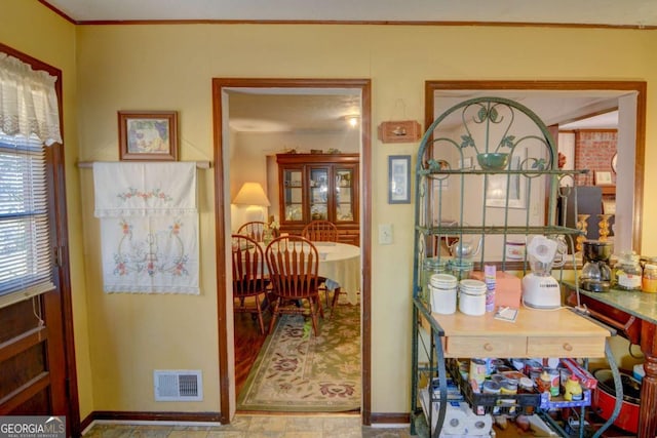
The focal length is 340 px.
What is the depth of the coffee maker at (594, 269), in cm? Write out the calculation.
Edge pixels: (599, 240), (594, 292)
Actual size ≈ 27.8 cm
Size in pixels = sqrt((599 - 594)^2 + (292 - 240)^2) = 52 px
Distance = focal length * actual size / size in pixels = 340 * 27.8 / 52 = 181.8 cm
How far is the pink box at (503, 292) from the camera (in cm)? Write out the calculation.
Edge pixels: (472, 278), (519, 278)
Actual size ≈ 23.4 cm
Size in pixels = 519 - 472 = 47 px
Distance = focal length * actual size / size in pixels = 340 * 23.4 / 47 = 169.3 cm
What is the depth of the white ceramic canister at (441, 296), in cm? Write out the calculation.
Edge pixels: (443, 273), (443, 315)
Actual size ≈ 19.8 cm
Size in pixels = 315 - 273 = 42 px
Distance = focal length * actual size / size in pixels = 340 * 19.8 / 42 = 160.3 cm
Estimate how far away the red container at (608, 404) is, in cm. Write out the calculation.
Edge pixels: (622, 373), (622, 431)
Actual size ≈ 31.7 cm
Size in pixels = 431 - 373 = 58 px
Distance = focal length * actual size / size in pixels = 340 * 31.7 / 58 = 185.8 cm
